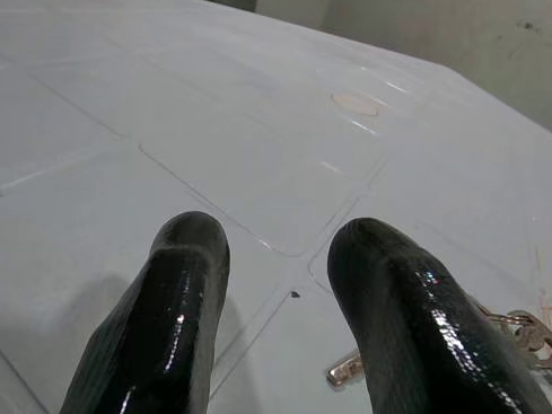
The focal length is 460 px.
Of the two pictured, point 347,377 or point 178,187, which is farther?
point 178,187

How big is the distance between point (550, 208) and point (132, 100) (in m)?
0.322

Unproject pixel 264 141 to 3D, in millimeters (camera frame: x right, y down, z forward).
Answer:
(-7, -43, 302)

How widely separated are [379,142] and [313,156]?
92 mm

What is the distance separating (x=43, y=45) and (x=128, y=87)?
8.2cm

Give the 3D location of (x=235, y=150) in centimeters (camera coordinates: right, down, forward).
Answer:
(-2.4, -3.4, 27.4)

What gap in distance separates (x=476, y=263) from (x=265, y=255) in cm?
13.0

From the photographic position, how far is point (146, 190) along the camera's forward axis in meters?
0.208

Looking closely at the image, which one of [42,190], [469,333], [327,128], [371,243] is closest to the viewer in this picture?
[469,333]

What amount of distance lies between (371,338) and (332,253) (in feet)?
0.092

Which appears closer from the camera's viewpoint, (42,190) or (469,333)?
(469,333)

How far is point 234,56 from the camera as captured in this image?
0.468 m

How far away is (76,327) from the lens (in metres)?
0.133

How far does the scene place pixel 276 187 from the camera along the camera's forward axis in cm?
25.0

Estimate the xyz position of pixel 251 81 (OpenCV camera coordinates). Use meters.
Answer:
(-0.022, -0.113, 0.410)

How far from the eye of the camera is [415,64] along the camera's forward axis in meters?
0.801

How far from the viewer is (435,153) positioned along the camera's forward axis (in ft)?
1.293

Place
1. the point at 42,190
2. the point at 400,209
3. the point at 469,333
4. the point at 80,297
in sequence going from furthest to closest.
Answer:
the point at 400,209 → the point at 42,190 → the point at 80,297 → the point at 469,333

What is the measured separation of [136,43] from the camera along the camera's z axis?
404 mm

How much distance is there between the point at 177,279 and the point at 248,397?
0.250 feet

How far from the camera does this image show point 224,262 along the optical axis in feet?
0.313

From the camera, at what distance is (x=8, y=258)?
0.145m

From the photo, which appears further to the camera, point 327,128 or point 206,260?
point 327,128
